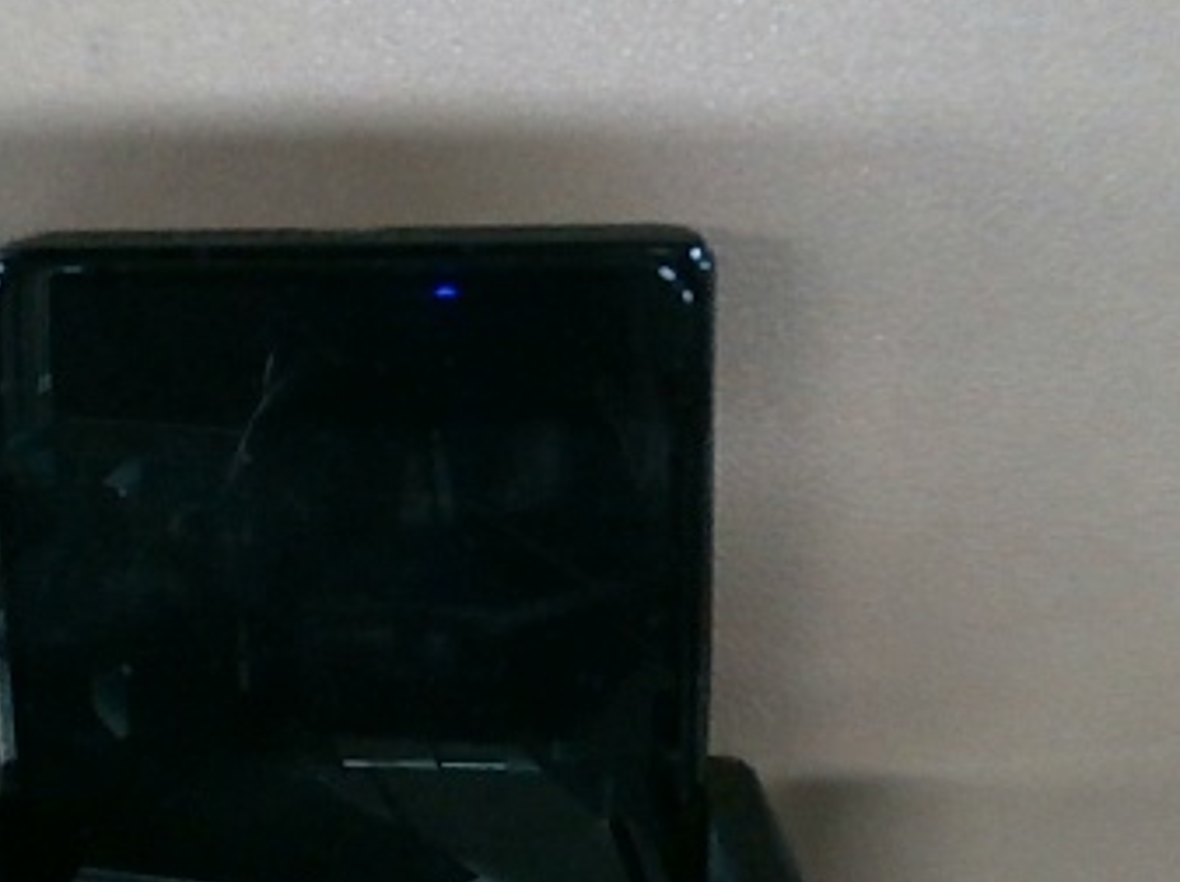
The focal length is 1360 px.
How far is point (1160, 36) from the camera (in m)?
0.131
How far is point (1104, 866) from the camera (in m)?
0.148
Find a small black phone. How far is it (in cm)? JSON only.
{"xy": [344, 509], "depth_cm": 13.0}
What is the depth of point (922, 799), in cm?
14.7
